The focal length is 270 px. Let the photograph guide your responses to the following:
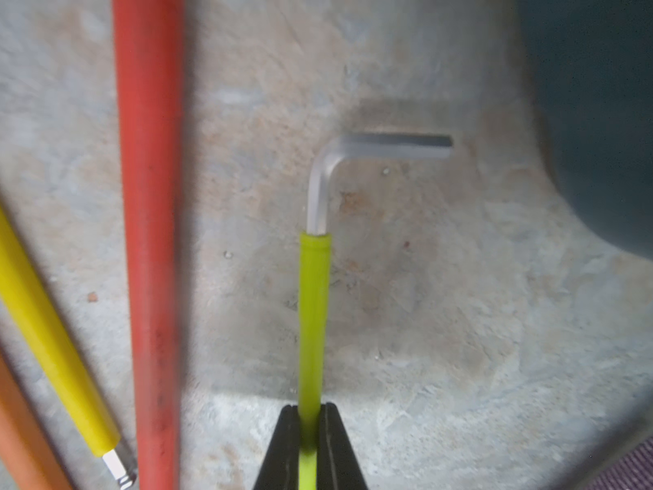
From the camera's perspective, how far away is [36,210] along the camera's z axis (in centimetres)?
7.3

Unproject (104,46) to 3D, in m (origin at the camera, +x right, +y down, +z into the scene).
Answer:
(-0.054, -0.045, 0.064)

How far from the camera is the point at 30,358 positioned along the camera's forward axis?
0.087m

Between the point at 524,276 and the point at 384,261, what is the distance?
48mm

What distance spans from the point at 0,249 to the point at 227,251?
0.062 meters

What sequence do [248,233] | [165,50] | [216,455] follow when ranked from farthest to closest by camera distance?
[216,455]
[248,233]
[165,50]

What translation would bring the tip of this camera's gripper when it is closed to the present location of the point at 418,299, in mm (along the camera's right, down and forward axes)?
(36, -36, 0)

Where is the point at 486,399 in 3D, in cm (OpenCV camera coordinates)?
(6.2, 5.6, 11.0)

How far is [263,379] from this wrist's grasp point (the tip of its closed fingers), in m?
0.020

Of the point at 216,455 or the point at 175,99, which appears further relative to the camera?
the point at 216,455

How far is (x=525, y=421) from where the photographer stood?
4.52 inches

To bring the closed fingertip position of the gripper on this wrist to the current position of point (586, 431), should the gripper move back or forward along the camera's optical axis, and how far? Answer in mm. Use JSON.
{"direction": "forward", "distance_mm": 26}

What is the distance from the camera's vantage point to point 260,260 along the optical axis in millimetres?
84

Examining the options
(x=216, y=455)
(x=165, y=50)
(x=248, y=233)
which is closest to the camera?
(x=165, y=50)

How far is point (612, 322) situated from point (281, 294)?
11.8 cm

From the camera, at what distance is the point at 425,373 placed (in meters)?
0.103

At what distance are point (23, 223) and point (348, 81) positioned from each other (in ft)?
0.323

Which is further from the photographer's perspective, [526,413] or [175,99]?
[526,413]

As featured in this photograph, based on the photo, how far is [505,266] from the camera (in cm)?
9.3

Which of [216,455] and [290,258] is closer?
[290,258]

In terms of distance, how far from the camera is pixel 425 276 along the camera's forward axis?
9.1cm

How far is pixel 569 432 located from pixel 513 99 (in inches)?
5.00

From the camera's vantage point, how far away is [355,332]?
95 mm

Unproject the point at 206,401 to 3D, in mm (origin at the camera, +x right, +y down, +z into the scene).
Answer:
(-45, 55, 98)

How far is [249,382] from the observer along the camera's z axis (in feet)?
0.319

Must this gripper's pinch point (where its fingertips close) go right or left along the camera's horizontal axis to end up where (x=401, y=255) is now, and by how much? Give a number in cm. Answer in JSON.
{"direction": "right", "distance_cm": 2.9}
